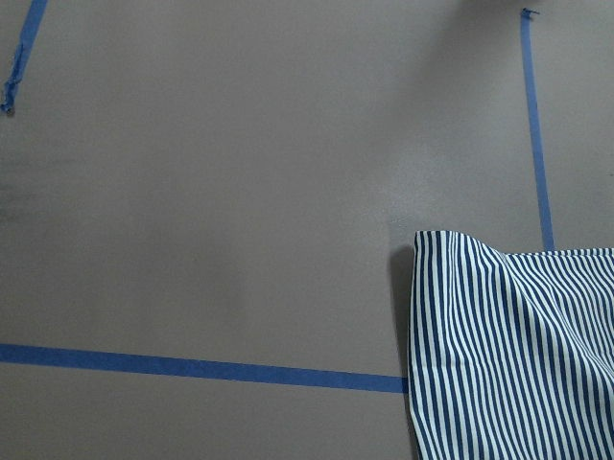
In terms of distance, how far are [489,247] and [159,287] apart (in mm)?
230

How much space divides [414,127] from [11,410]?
32.2cm

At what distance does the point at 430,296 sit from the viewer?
0.994 ft

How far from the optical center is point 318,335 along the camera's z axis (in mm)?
285

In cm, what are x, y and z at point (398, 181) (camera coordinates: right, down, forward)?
(6.8, -3.8, 33.3)

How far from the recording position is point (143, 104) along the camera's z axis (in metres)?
0.309

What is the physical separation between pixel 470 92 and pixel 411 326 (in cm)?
20.7

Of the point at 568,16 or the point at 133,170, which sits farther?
the point at 568,16

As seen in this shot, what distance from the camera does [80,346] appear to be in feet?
0.836

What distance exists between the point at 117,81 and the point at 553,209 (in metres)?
0.342

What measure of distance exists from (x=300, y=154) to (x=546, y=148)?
21.1 centimetres

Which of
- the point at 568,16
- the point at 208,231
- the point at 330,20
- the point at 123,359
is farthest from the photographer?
the point at 568,16

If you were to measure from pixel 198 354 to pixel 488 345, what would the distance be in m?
0.194

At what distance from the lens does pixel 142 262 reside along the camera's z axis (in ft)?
0.907

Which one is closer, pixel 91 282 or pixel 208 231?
pixel 91 282

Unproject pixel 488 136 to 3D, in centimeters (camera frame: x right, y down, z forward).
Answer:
(14.8, -7.8, 36.4)

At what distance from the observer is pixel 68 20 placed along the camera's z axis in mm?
316

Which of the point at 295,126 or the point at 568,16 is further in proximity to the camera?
the point at 568,16

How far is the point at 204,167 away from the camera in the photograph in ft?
0.998

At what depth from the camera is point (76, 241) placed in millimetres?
272

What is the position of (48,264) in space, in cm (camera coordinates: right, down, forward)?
(-15.4, 1.9, 26.5)

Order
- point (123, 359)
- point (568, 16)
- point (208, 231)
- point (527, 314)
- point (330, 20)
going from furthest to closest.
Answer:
point (568, 16)
point (330, 20)
point (527, 314)
point (208, 231)
point (123, 359)

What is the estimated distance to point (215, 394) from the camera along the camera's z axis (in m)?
0.262
